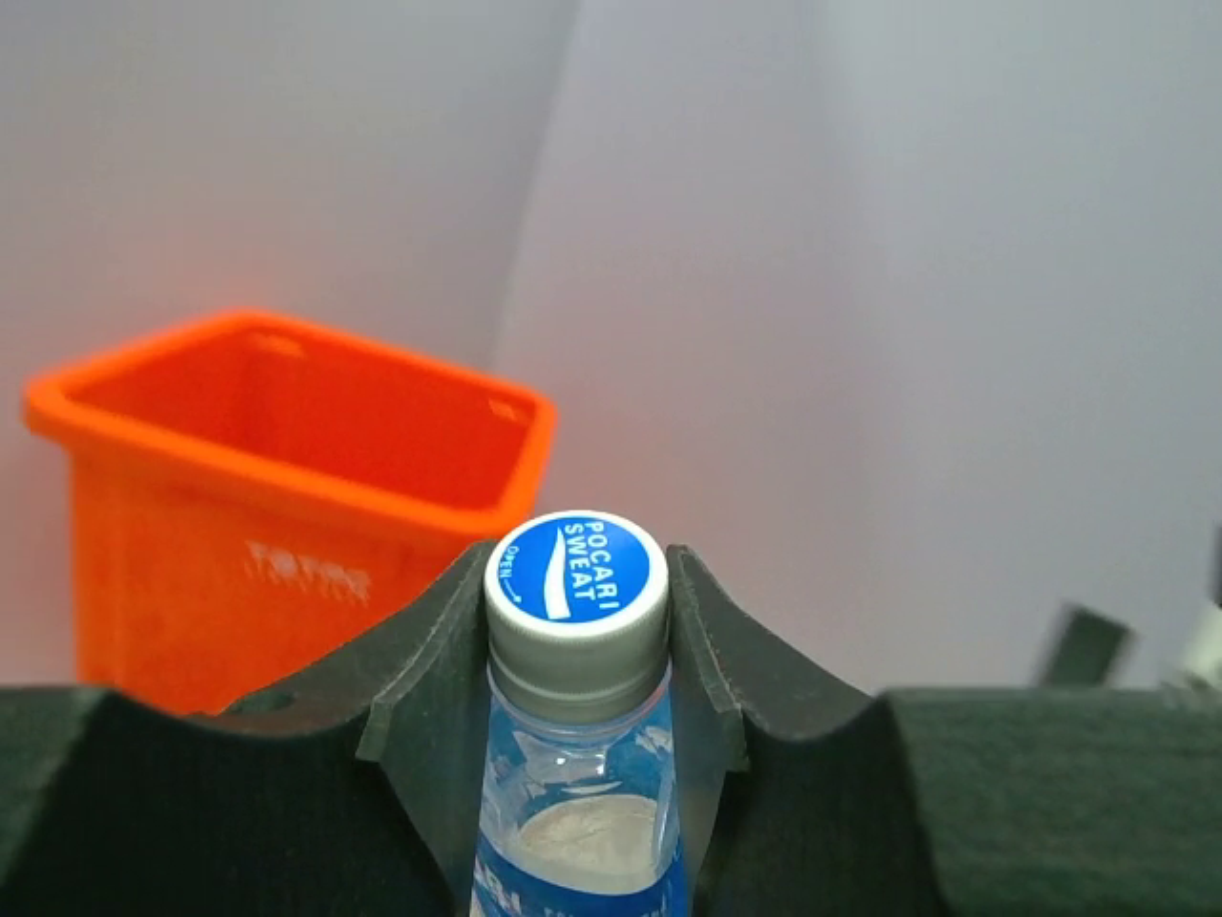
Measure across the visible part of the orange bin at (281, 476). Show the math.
True span ≈ 36.4 cm
Edge pixels: (74, 559), (550, 405)
Apparent span = √((550 - 74)² + (559 - 405)²) = 500 px
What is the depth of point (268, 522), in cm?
43.5
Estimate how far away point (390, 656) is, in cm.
9.0
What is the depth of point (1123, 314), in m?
0.583
